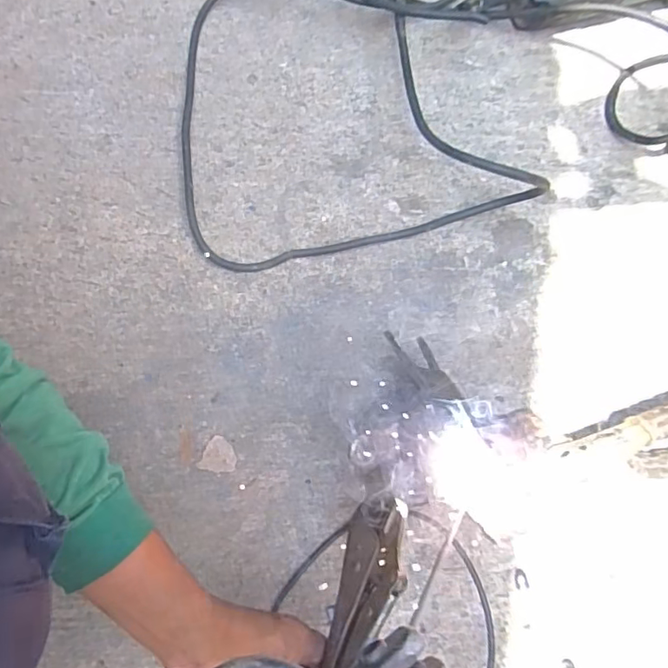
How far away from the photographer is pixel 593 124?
67.9cm

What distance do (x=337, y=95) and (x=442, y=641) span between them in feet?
1.821

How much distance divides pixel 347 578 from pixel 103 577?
0.643 ft

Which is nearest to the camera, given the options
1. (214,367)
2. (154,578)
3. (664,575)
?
(154,578)

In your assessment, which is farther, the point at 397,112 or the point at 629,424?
the point at 397,112

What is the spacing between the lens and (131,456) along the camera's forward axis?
49.8 cm

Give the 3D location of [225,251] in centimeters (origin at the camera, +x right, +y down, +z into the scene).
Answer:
(-11.8, -8.4, 55.5)

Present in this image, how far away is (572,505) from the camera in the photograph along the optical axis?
55.1cm

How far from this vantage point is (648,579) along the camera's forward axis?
1.912 ft

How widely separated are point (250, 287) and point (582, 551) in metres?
0.393

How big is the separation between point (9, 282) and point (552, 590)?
23.37 inches

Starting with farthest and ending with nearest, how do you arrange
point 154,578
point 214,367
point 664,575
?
1. point 664,575
2. point 214,367
3. point 154,578

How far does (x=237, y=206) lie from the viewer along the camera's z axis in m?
0.569

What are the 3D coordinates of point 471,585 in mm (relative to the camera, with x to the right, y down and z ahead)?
(115, 230, 543)

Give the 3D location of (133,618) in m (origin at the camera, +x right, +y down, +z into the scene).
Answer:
(-0.137, 0.190, 0.349)

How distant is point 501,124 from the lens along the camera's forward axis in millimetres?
654

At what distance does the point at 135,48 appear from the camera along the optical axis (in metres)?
0.580

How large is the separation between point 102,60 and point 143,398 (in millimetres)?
375

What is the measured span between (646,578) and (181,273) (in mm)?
525

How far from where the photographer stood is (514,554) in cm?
55.2

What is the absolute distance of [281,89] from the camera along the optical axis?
0.606 m

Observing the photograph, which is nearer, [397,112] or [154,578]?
[154,578]
